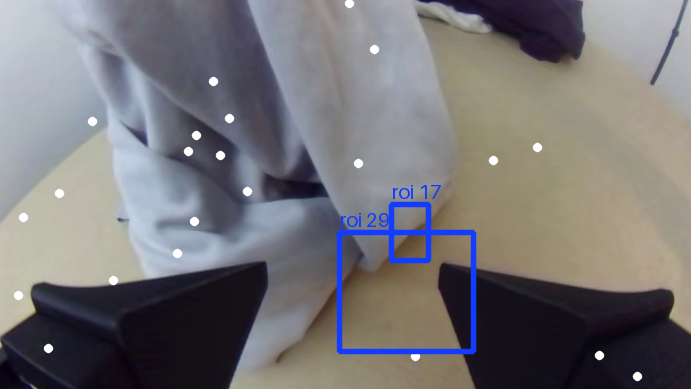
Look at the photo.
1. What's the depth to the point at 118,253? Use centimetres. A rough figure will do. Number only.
23
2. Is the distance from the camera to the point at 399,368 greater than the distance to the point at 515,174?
No
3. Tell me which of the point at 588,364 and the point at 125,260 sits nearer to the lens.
point at 588,364
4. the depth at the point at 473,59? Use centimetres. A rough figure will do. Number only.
33
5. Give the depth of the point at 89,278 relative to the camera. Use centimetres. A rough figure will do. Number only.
22
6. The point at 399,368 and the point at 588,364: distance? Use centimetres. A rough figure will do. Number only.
15
